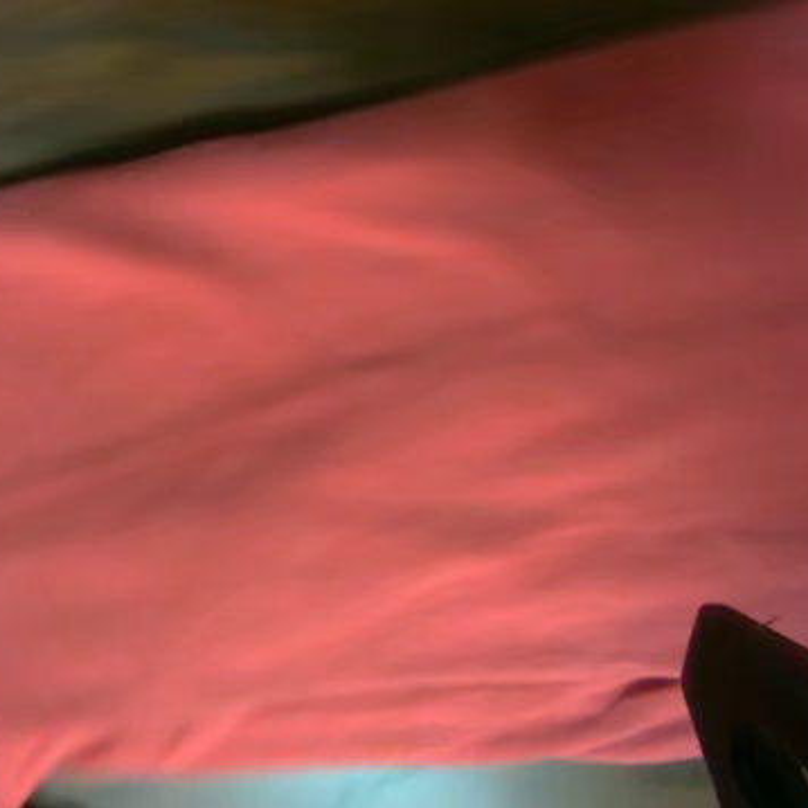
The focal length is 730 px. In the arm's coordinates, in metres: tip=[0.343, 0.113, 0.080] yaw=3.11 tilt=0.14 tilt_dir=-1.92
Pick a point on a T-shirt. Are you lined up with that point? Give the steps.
T-shirt: at (322, 415)
Spot straight below the gripper: (305, 434)
Error right in the image ≈ 0.004 m
Error up in the image ≈ 0.005 m
Image right, in the arm's axes = (cos(yaw), sin(yaw)) = (cos(3.11), sin(3.11)) = (-1.000, 0.032)
Image up, in the arm's axes = (-sin(yaw), cos(yaw)) = (-0.032, -1.000)
Move = error right × image right + error up × image up = 0.004 × (-1.000, 0.032) + 0.005 × (-0.032, -1.000) = (-0.004, -0.005) m
Target = tip + move = (0.343, 0.113) + (-0.004, -0.005) = (0.339, 0.108) m
Length of the move = √((-0.004)² + (-0.005)²) = 0.006 m
Lined up (within 0.02 m)? 0.006 < 0.02, so yes
